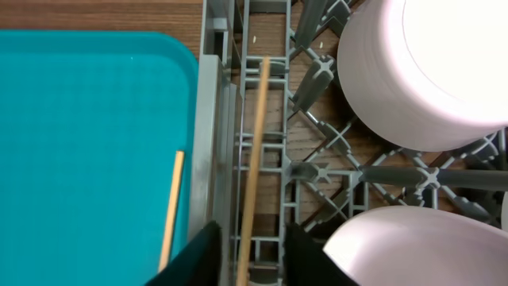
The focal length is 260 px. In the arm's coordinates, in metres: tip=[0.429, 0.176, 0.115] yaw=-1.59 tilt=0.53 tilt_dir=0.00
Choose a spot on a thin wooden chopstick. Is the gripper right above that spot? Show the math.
Thin wooden chopstick: pixel (249, 201)
Where the gripper would land: (253, 201)
Gap right in the picture ≈ -0.003 m
Gap up in the picture ≈ 0.000 m
Picture right, in the arm's axes = (cos(yaw), sin(yaw)) = (cos(-1.59), sin(-1.59)) = (-0.019, -1.000)
Picture up, in the arm's axes = (-sin(yaw), cos(yaw)) = (1.000, -0.019)
Move = gap right * picture right + gap up * picture up = -0.003 * (-0.019, -1.000) + 0.000 * (1.000, -0.019) = (0.000, 0.003) m
Goal = tip + move = (0.429, 0.176) + (0.000, 0.003) = (0.429, 0.179) m
Distance to move = sqrt(0.000^2 + 0.003^2) = 0.003 m
Lined up (within 0.02 m)? 0.003 < 0.02, so yes
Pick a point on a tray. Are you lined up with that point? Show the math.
Tray: pixel (98, 86)
Where the gripper would land: (253, 201)
Gap right in the picture ≈ -0.139 m
Gap up in the picture ≈ 0.096 m
Picture right, in the arm's axes = (cos(yaw), sin(yaw)) = (cos(-1.59), sin(-1.59)) = (-0.019, -1.000)
Picture up, in the arm's axes = (-sin(yaw), cos(yaw)) = (1.000, -0.019)
Move = gap right * picture right + gap up * picture up = -0.139 * (-0.019, -1.000) + 0.096 * (1.000, -0.019) = (0.099, 0.137) m
Goal = tip + move = (0.429, 0.176) + (0.099, 0.137) = (0.528, 0.313) m
Distance to move = sqrt(0.099^2 + 0.137^2) = 0.169 m
Lined up (within 0.02 m)? 0.169 >= 0.02, so no
